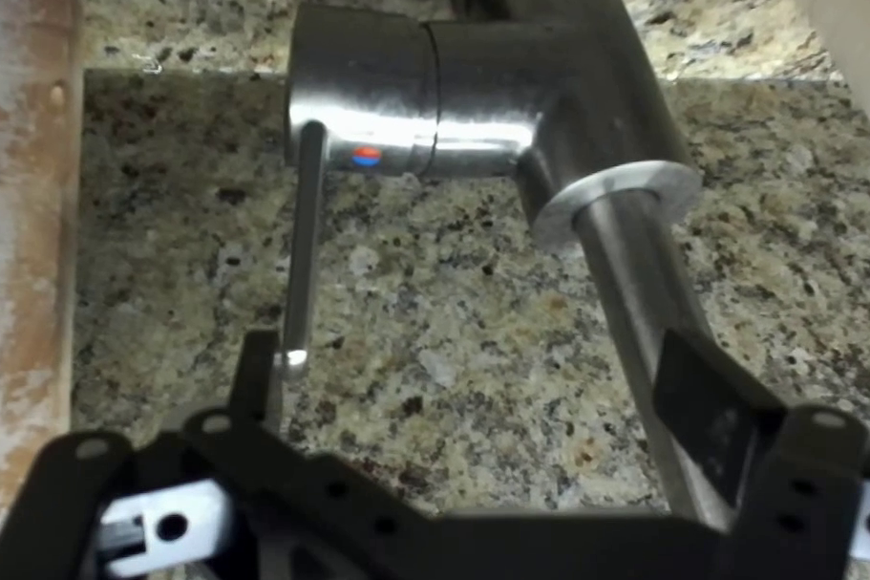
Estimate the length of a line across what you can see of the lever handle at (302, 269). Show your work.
Real size ≈ 7.1 cm
Endpoints: (294, 379), (315, 122)
Size in pixels = √((315 - 294)² + (379 - 122)²) = 258 px
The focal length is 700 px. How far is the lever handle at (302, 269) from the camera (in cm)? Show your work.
Depth = focal length × real size / size in pixels = 700 × 7.1 / 258 = 19.3 cm
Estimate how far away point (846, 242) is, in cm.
27.9
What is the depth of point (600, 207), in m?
0.197
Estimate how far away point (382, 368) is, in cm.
22.7
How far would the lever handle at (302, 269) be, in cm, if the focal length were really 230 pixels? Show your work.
Depth = focal length × real size / size in pixels = 230 × 7.1 / 258 = 6.3 cm
